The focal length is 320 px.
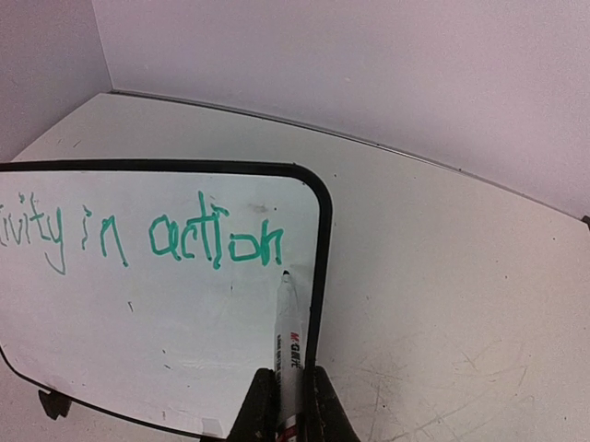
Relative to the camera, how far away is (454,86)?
1.315 feet

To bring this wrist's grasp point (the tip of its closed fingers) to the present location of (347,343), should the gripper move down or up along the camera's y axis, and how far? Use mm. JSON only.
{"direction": "down", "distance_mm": 63}

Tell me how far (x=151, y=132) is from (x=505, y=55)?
1.914ft

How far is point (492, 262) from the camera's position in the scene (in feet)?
1.128

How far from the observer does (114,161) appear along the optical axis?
13.7 cm

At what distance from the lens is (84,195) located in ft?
0.461

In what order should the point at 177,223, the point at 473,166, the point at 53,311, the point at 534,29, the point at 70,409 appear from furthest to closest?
the point at 473,166, the point at 534,29, the point at 70,409, the point at 53,311, the point at 177,223

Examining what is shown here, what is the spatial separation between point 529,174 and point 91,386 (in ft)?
2.128

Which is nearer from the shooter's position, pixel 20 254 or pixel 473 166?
pixel 20 254

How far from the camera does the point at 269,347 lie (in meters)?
0.156

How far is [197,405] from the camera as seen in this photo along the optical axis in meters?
0.180

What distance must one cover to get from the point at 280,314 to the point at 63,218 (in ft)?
0.432

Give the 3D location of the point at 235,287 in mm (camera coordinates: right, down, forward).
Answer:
(-25, 30, 147)

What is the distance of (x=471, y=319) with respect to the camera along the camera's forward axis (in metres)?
0.295

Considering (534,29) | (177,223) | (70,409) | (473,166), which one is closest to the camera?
(177,223)

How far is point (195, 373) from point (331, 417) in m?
0.132

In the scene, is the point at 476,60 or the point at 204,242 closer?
the point at 204,242

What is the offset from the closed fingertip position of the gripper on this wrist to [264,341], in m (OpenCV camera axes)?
(-0.015, 0.009, 0.062)

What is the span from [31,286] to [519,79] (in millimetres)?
595

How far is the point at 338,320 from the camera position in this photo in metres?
0.297

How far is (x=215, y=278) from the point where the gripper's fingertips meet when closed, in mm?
69

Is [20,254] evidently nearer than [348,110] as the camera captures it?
Yes

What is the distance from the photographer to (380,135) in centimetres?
52.2

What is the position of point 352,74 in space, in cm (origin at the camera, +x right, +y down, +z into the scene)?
(10.3, -23.9, 46.3)

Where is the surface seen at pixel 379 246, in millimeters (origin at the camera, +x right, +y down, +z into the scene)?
(106, 27, 359)

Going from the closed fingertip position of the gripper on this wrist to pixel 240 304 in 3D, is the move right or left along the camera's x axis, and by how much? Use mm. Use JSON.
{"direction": "left", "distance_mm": 26}

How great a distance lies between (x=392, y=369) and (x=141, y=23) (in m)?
0.750
